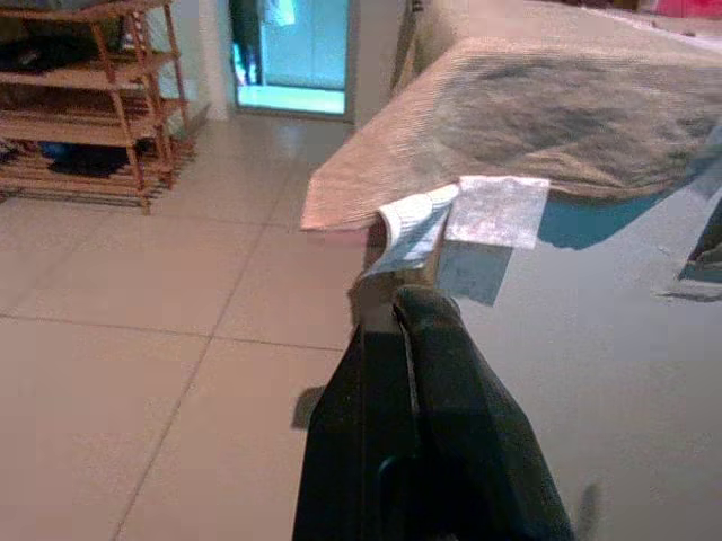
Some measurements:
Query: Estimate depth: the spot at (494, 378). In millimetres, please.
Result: approx. 68 mm
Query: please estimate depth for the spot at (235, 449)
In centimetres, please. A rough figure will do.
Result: approx. 85 cm
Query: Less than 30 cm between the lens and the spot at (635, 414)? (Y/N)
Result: N
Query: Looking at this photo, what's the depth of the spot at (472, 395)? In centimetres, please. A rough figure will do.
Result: approx. 6 cm
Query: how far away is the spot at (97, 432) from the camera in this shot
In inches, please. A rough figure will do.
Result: approx. 34 in
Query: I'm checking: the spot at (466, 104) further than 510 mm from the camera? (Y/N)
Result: N
